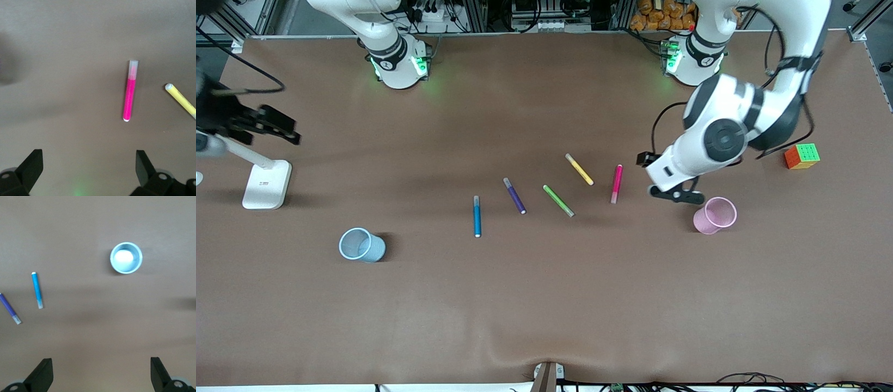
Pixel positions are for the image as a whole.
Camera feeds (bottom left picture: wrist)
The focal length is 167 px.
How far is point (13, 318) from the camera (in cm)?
62.1
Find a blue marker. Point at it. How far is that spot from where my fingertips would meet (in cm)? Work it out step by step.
Where the fingertips would meet: at (101, 360), depth ~ 16.4 cm
Blue marker: at (37, 289), depth ~ 59.6 cm
Forward = object depth - fingertip depth = 59.6 - 16.4 = 43.2 cm
Right of the fingertips ~ -26.1 cm
Down from the fingertips ~ -9.5 cm
Total distance = sqrt(forward**2 + right**2 + down**2) = sqrt(43.2**2 + (-26.1)**2 + (-9.5)**2) = 51.4 cm
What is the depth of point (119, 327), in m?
0.628
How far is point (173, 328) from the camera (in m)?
0.622
